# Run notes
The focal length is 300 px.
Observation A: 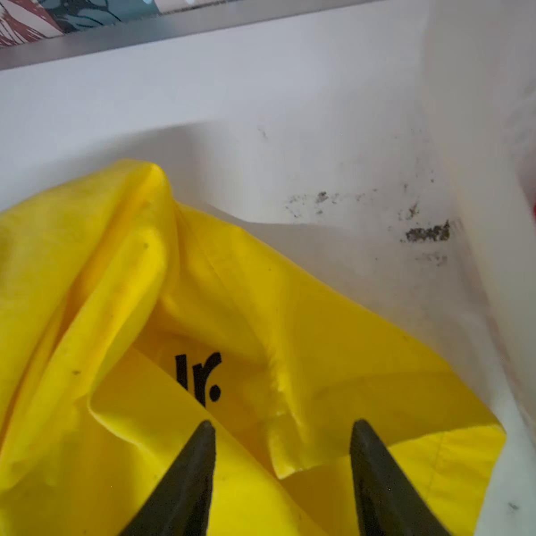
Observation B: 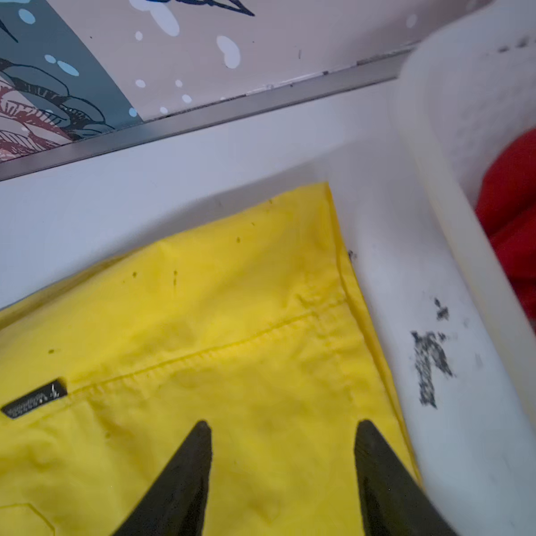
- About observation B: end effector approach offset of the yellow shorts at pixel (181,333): 11.5 cm.
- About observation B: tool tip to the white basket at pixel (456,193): 11.0 cm.
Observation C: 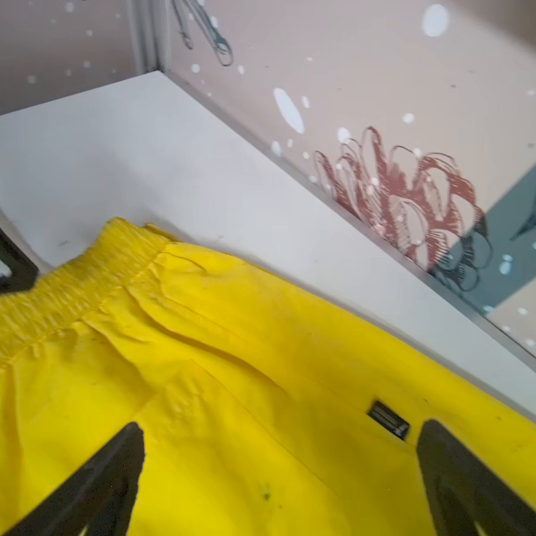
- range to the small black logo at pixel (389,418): 26.2 cm.
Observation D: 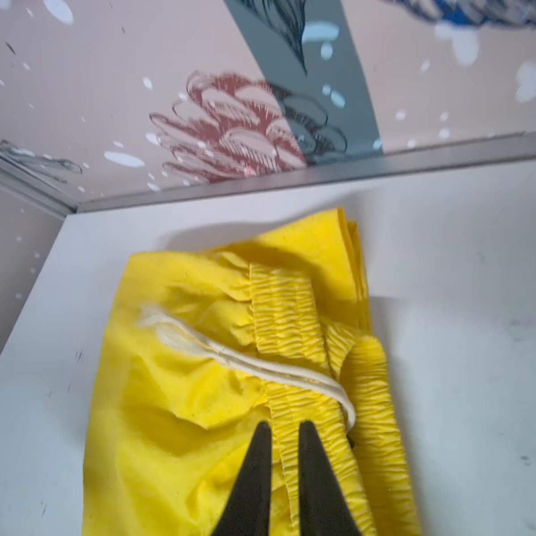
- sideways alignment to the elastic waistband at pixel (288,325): Right: 0.5 cm.
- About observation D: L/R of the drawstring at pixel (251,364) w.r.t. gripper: Left.
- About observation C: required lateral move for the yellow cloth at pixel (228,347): Left.
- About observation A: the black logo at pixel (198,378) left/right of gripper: Left.
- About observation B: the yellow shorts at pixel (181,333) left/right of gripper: Left.
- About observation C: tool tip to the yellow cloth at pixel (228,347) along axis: 13.7 cm.
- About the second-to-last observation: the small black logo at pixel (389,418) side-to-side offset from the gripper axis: Right: 9.3 cm.
